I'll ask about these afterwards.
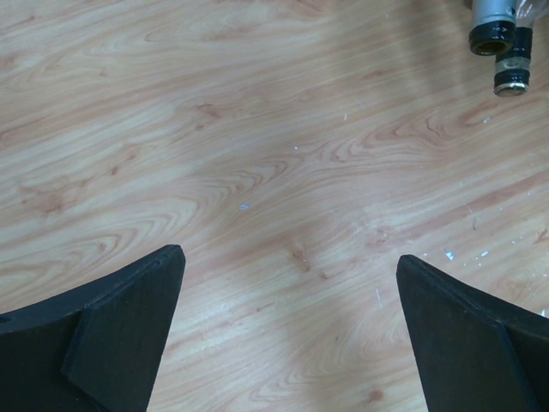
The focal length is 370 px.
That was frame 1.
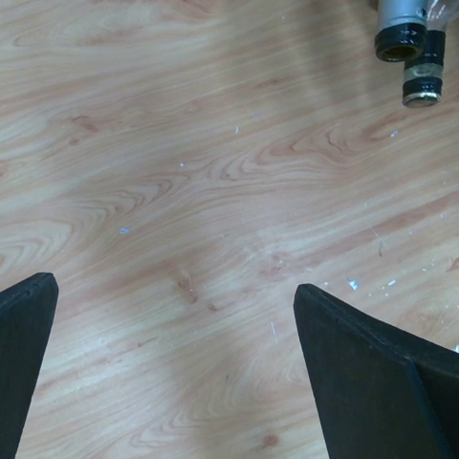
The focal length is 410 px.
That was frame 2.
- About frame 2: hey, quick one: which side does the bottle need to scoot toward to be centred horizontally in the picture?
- left
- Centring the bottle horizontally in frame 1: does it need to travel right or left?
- left
